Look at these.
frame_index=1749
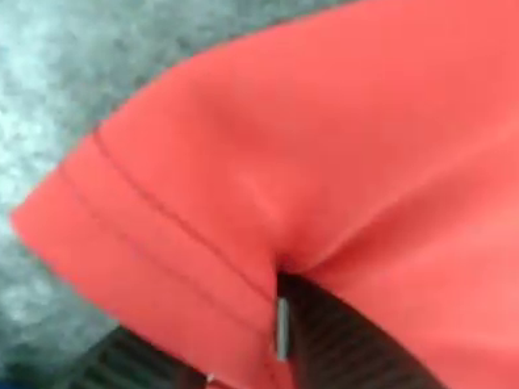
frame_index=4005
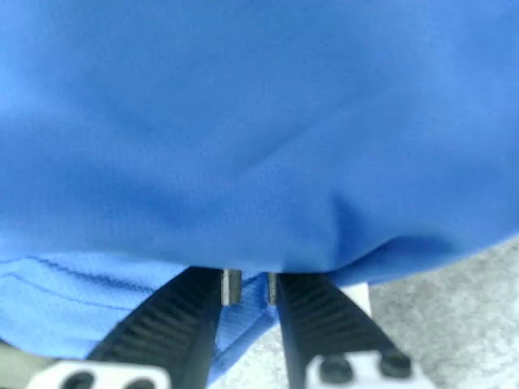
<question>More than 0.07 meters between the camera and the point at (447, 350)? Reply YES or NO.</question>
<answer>YES</answer>
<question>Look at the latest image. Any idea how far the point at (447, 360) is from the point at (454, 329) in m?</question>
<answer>0.019 meters</answer>
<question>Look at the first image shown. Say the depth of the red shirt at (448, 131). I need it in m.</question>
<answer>0.085 meters</answer>
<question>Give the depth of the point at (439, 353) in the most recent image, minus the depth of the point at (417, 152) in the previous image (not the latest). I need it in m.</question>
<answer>0.061 meters</answer>
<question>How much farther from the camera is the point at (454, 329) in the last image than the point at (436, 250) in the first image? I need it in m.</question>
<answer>0.037 meters</answer>
